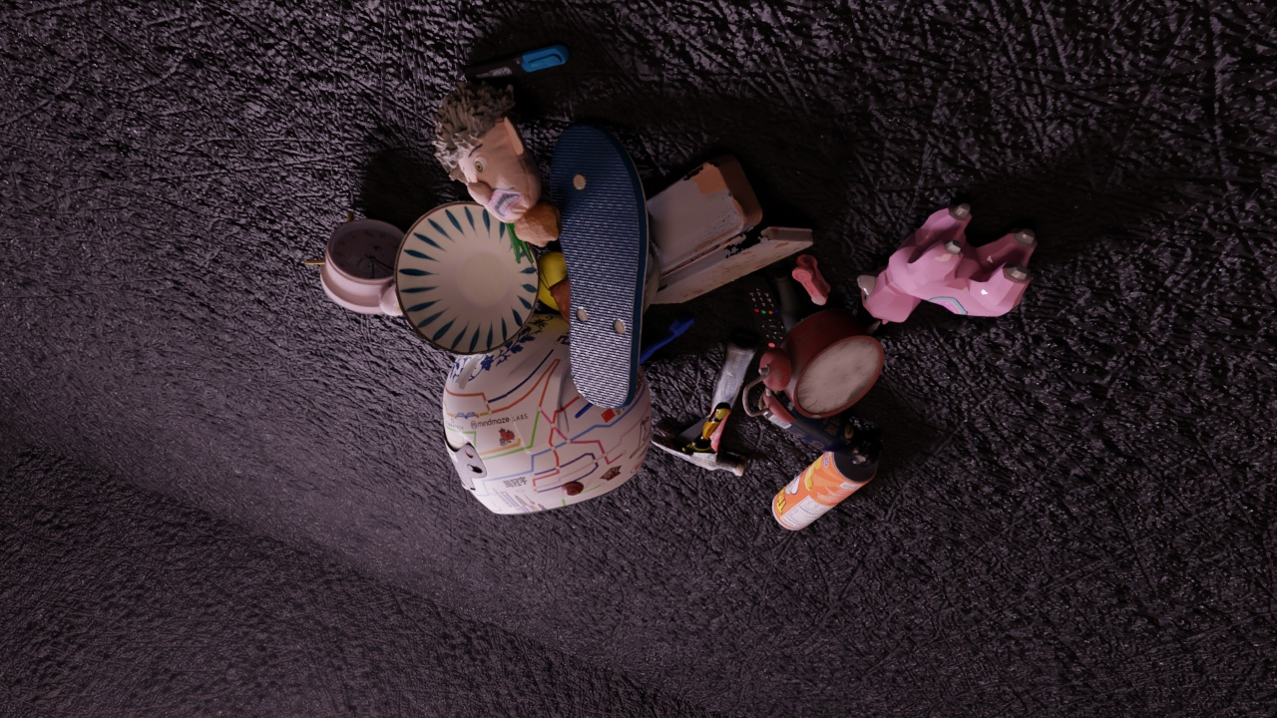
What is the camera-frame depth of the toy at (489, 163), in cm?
89.5
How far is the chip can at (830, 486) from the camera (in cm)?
124.7
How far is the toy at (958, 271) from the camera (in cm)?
83.5
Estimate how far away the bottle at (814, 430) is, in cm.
112.2
